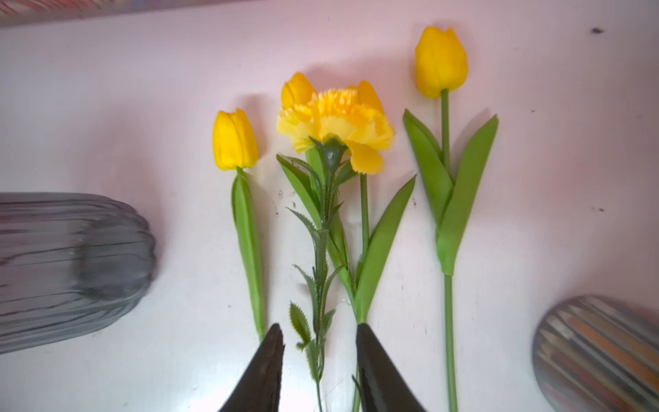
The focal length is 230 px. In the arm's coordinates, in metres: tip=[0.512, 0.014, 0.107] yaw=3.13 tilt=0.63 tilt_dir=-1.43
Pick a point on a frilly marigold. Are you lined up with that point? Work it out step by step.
Frilly marigold: pixel (335, 117)
Spot straight below the gripper: (332, 292)
Offset right in the image ≈ 0.007 m
Offset up in the image ≈ 0.099 m
Image right, in the arm's axes = (cos(yaw), sin(yaw)) = (cos(3.13), sin(3.13)) = (-1.000, 0.012)
Image up, in the arm's axes = (-sin(yaw), cos(yaw)) = (-0.012, -1.000)
Move = offset right · image right + offset up · image up = 0.007 · (-1.000, 0.012) + 0.099 · (-0.012, -1.000) = (-0.008, -0.099) m
Target = tip + move = (0.512, 0.014) + (-0.008, -0.099) = (0.504, -0.085) m
Length of the move = √((-0.008)² + (-0.099)²) = 0.099 m
Lined up (within 0.02 m)? 0.099 ≥ 0.02, so no
